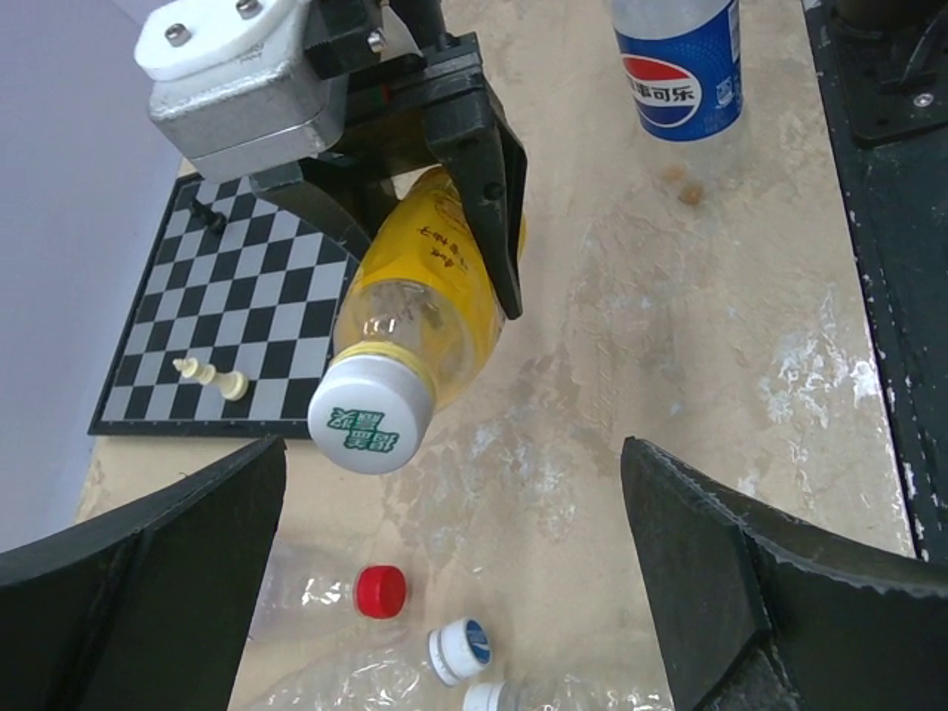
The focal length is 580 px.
whats the distance to the white cap at 371,406 from the gripper fingers
Give it in centimeters.
Answer:
The gap is 2.4 cm.
Fingertips to the yellow bottle at 419,322: how far? Give it in centimeters.
Answer:
About 4.6 cm straight-line.
